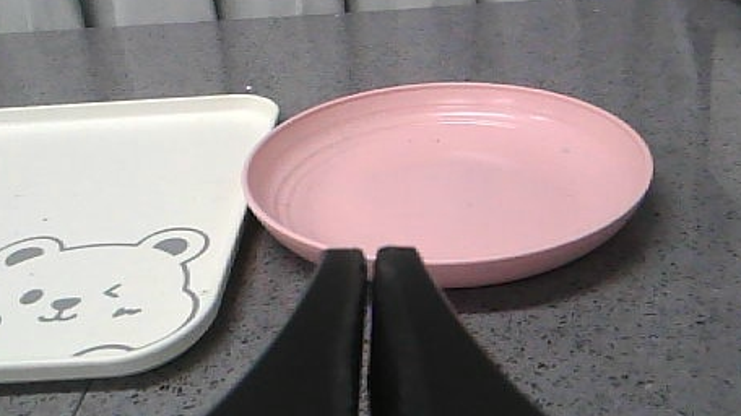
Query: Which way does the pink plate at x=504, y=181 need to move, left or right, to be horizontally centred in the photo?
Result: left
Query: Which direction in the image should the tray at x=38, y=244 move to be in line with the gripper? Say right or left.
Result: right
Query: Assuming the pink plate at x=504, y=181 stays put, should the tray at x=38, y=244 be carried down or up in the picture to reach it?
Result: up
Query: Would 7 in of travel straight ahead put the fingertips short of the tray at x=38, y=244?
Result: Yep
